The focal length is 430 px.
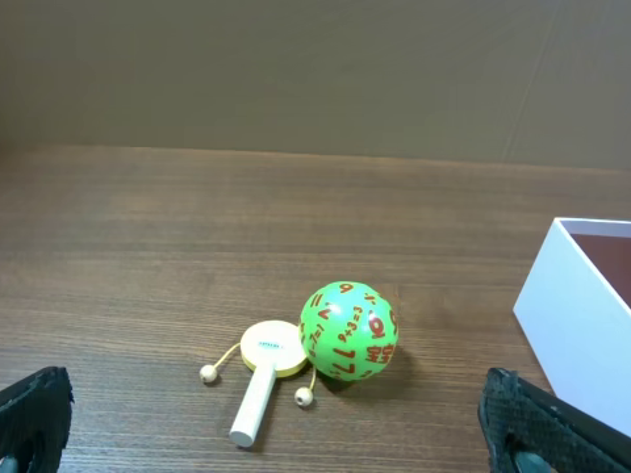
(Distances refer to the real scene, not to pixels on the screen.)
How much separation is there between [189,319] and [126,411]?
0.089 metres

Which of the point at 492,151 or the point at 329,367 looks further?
the point at 492,151

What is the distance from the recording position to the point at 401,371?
31.2 centimetres

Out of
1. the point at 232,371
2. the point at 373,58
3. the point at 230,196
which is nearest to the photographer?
the point at 232,371

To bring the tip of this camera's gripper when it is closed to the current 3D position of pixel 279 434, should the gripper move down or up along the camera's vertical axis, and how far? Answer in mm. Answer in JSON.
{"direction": "down", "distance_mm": 89}

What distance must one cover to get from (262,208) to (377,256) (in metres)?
0.149

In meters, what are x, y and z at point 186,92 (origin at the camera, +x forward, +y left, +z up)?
(0.575, 0.179, 0.199)

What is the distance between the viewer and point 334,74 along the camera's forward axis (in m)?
0.564

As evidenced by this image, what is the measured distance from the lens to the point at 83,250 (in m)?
0.404

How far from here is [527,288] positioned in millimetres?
350

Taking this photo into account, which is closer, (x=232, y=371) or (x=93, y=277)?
(x=232, y=371)

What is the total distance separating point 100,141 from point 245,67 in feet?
0.820

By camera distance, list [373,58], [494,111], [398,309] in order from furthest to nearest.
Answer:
[494,111] > [373,58] > [398,309]

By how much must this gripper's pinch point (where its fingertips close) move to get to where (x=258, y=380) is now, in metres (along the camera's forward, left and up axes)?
(0.183, 0.029, -0.061)

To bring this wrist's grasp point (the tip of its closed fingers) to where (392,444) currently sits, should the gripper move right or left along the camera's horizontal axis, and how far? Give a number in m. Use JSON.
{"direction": "right", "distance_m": 0.056}

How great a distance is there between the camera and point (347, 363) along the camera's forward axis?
0.873 feet

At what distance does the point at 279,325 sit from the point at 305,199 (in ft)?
0.729

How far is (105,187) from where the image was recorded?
513 mm

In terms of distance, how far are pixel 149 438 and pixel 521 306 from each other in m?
0.297

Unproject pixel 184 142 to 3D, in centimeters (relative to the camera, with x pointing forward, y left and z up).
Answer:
(61.7, 19.4, 13.9)

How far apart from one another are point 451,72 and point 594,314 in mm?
393

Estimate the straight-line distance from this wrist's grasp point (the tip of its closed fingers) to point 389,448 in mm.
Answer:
199

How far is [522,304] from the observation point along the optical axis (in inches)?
14.12

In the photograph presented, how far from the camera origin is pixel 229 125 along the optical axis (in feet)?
1.978

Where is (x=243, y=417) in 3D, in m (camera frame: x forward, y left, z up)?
(0.250, 0.043, -0.108)

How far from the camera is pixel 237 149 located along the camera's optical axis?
0.623 metres

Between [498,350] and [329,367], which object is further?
[498,350]
